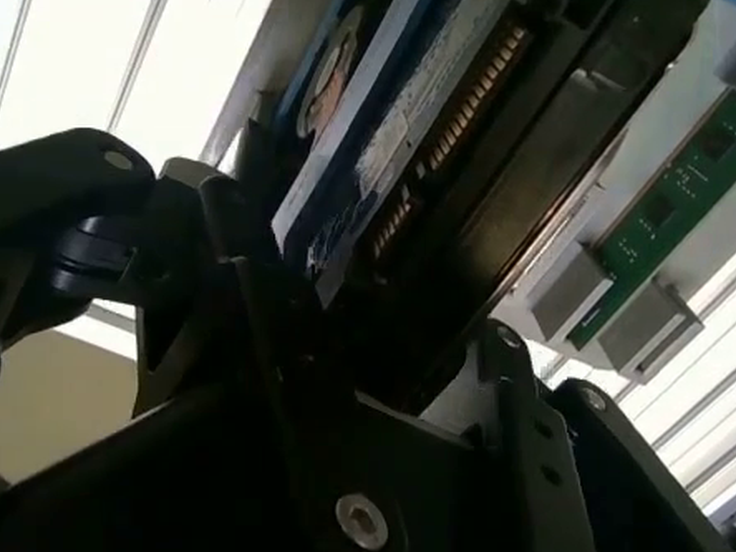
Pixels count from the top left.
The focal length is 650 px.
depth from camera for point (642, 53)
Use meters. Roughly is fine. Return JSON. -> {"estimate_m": 0.07}
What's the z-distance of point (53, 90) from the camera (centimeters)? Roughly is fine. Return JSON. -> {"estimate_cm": 22}
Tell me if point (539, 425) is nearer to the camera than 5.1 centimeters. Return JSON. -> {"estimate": false}
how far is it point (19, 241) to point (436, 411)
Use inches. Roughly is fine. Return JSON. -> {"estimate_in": 3}
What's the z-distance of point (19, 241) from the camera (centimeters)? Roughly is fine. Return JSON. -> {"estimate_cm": 8}
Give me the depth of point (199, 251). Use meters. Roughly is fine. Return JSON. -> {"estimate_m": 0.10}
